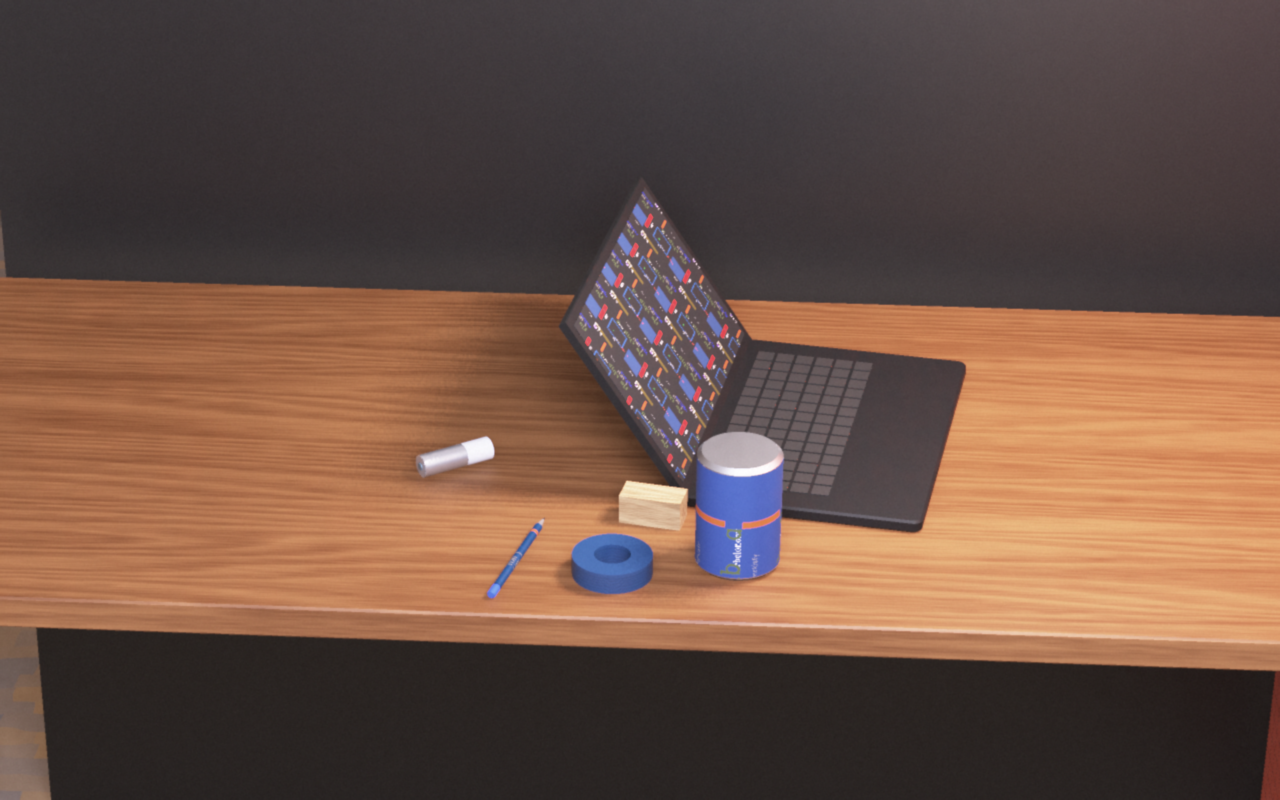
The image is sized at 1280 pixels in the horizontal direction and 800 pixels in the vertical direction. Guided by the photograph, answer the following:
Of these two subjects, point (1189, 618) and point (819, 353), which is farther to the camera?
point (819, 353)

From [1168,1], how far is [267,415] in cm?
96.3

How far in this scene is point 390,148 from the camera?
3.432 metres

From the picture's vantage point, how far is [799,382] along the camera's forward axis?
10.573 ft

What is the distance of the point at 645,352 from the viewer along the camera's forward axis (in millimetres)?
3085

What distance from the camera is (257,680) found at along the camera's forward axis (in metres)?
3.740

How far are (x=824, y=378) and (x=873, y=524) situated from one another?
26.3 cm

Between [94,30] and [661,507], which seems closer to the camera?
[661,507]

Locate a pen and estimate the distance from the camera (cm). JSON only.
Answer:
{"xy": [515, 559], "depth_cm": 293.8}

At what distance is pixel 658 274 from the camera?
3183mm

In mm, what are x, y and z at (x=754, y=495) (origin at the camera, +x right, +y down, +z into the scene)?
(97, 81, 2882)

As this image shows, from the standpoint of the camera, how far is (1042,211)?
342.9 centimetres

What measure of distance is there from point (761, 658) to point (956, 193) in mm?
589

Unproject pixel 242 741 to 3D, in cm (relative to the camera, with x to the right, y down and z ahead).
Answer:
(-44.2, 37.9, 377.9)

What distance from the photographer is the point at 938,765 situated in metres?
3.748

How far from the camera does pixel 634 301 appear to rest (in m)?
3.112

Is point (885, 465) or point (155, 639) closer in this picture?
point (885, 465)

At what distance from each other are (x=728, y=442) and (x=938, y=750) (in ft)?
3.054
